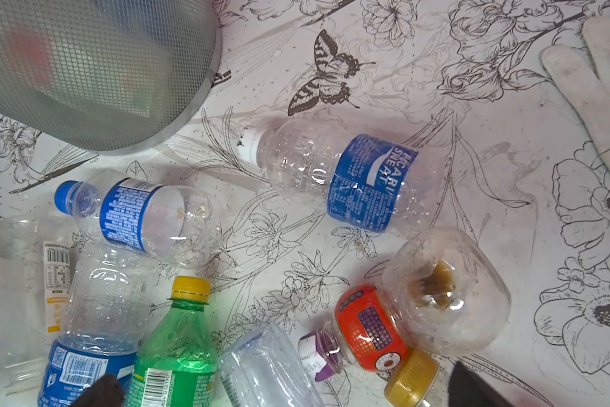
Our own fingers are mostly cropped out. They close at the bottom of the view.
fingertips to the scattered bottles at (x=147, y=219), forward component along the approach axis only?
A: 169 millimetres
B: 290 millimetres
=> A
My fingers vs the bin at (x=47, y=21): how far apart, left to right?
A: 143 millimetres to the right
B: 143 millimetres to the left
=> B
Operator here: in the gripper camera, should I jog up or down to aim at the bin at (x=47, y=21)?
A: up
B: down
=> A
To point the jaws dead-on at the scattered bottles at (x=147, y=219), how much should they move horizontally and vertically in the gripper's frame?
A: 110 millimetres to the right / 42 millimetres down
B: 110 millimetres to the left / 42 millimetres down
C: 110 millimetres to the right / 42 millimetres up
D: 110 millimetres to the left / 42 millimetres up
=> B
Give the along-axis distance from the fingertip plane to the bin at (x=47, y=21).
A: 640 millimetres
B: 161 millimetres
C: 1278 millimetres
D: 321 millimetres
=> B
